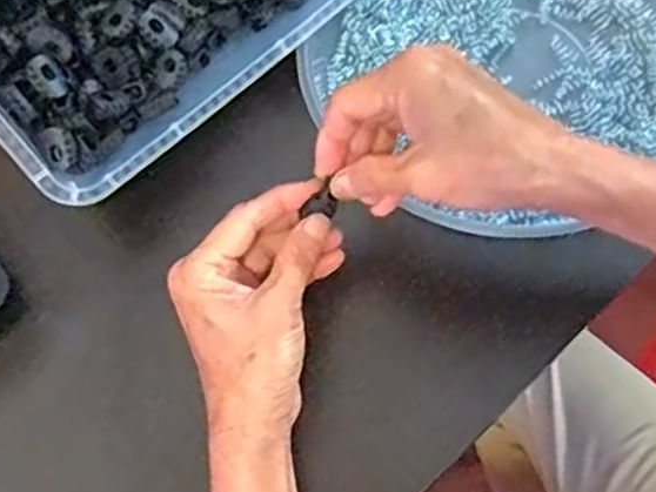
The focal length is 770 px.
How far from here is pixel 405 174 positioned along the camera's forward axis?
336 mm

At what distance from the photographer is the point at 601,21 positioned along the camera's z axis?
1.550 ft

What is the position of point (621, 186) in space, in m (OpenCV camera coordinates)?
(0.123, -0.025, 0.315)

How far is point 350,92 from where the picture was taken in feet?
1.14

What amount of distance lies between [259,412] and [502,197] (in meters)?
0.14

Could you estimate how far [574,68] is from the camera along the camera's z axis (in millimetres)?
459

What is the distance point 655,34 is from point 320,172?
9.32 inches

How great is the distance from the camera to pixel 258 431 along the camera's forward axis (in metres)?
0.35

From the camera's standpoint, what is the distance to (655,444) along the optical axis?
55.4 centimetres

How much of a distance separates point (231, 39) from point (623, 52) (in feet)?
0.77

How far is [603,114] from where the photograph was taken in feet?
1.44

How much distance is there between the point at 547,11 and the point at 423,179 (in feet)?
0.70

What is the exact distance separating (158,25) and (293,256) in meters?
0.16

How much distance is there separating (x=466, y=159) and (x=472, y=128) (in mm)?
13

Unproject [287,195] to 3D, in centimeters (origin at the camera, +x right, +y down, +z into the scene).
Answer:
(-1.8, -2.4, 38.0)

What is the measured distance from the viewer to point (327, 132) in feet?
1.19

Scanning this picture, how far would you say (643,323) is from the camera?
0.71m

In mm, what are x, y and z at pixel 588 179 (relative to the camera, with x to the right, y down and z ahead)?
(109, -28, 315)
